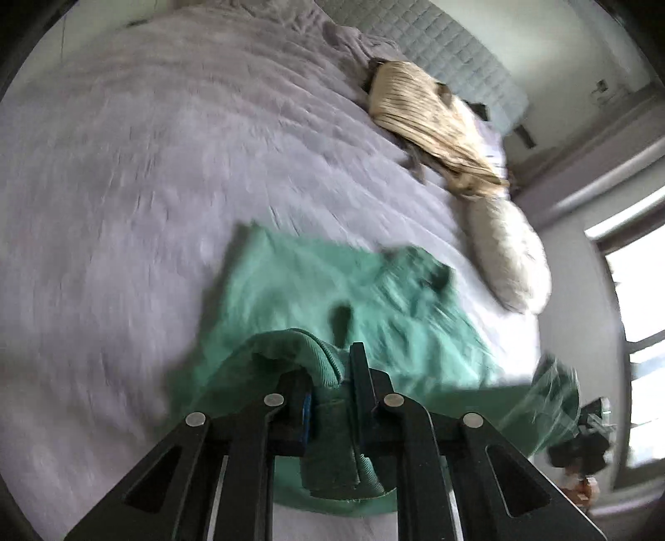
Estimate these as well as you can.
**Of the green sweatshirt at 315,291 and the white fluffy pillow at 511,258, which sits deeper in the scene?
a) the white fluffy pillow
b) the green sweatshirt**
a

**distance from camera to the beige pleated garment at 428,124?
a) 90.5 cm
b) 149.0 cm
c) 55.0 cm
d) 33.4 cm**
c

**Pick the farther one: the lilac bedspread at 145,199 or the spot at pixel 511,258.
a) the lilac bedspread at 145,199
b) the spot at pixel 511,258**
b

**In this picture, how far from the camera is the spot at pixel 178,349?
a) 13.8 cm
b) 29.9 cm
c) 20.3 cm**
c

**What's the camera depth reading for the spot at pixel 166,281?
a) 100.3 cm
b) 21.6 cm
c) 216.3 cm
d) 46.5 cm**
b

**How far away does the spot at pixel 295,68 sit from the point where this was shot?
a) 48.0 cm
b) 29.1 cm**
a

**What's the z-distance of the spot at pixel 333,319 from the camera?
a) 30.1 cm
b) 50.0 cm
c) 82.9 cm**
a

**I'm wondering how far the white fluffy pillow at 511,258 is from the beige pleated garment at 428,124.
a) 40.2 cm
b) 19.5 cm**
a

